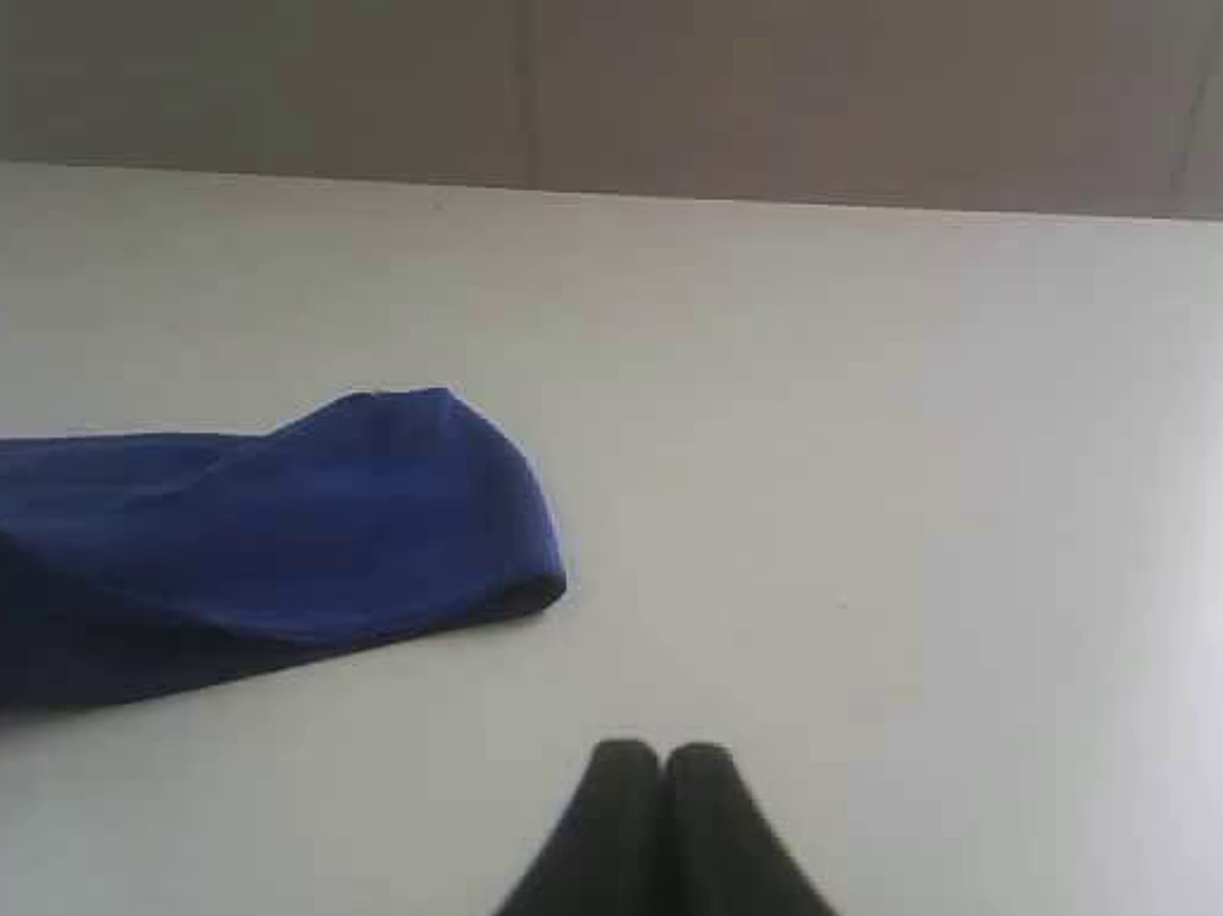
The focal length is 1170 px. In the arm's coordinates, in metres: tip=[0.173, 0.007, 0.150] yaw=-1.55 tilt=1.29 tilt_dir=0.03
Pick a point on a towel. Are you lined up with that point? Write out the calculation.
Towel: at (253, 534)
Spot straight below the gripper: below the picture
Gap right in the picture ≈ -0.136 m
Gap up in the picture ≈ 0.237 m
Picture right, in the arm's axes = (cos(yaw), sin(yaw)) = (cos(-1.55), sin(-1.55)) = (0.021, -1.000)
Picture up, in the arm's axes = (-sin(yaw), cos(yaw)) = (1.000, 0.021)
Move = gap right × picture right + gap up × picture up = -0.136 × (0.021, -1.000) + 0.237 × (1.000, 0.021) = (0.234, 0.141) m
Target = tip + move = (0.173, 0.007) + (0.234, 0.141) = (0.407, 0.148) m
Distance to move = √(0.234² + 0.141²) = 0.273 m
Lined up (within 0.02 m)? 0.273 ≥ 0.02, so no
